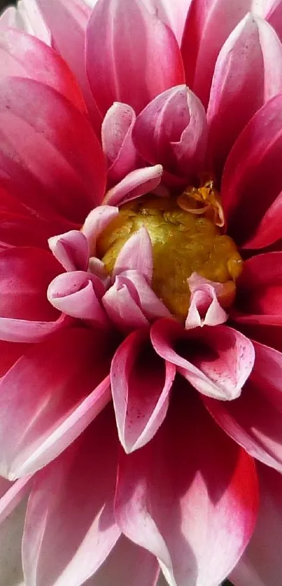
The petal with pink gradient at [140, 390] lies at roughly 15 cm from the camera.
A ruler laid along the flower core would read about 2 cm.
